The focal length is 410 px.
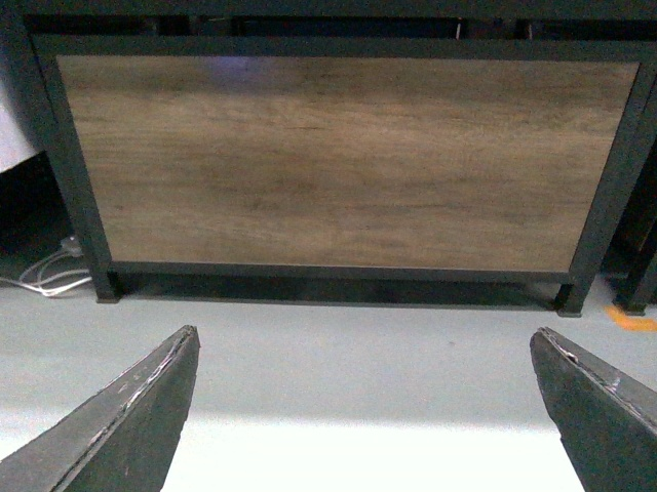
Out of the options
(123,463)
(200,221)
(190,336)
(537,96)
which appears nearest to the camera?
(123,463)

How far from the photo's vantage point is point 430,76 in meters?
0.65

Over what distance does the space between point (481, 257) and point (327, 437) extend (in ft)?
1.50

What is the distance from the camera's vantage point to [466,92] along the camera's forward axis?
0.66 m

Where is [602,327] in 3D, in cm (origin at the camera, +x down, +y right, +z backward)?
(16.2, 57.8, -85.7)

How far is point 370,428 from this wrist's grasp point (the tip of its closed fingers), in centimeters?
63.3

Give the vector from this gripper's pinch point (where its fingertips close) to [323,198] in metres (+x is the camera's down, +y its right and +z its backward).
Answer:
(-0.121, -0.017, -0.665)

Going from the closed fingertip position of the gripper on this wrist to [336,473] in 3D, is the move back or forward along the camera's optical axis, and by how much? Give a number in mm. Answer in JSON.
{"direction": "forward", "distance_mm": 507}

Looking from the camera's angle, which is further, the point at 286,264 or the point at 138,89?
the point at 286,264

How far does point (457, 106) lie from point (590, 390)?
0.67m

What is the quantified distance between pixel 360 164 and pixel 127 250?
51.2 cm

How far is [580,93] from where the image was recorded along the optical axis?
26.00 inches

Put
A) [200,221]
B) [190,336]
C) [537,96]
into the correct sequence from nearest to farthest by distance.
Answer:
1. [190,336]
2. [537,96]
3. [200,221]

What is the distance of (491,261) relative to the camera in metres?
0.83

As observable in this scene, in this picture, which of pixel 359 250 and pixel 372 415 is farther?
pixel 359 250

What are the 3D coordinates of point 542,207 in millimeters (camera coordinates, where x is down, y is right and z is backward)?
(-82, 401, -762)

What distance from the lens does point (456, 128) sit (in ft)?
2.27

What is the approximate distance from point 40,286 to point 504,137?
1.07 meters

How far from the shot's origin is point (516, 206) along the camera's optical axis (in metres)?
0.76

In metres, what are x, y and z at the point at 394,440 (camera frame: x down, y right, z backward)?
(0.303, 0.106, -0.651)

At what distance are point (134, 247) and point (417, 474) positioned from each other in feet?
2.21

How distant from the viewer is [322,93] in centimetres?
66.7

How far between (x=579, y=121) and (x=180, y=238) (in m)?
0.76

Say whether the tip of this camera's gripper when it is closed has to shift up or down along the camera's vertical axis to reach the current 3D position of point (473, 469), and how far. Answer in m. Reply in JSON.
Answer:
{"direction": "down", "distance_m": 0.303}

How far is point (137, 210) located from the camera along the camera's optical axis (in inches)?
31.19

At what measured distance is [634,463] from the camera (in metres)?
0.07

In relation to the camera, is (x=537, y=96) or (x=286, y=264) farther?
(x=286, y=264)
